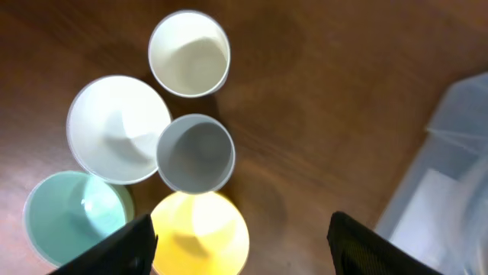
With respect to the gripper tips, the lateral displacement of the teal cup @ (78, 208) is 22.3cm to the left.
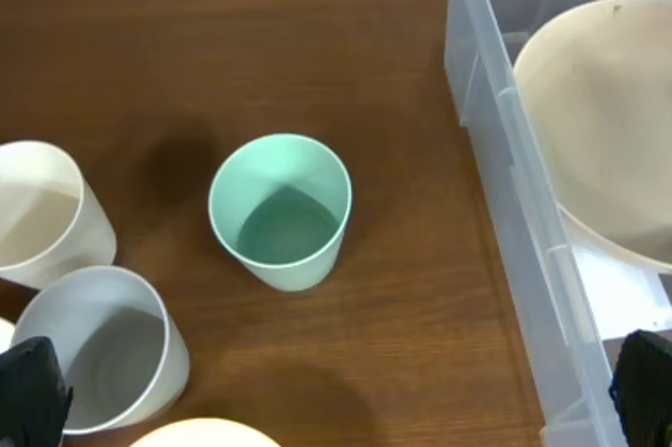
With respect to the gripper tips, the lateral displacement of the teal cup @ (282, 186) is 3.9cm to the left.
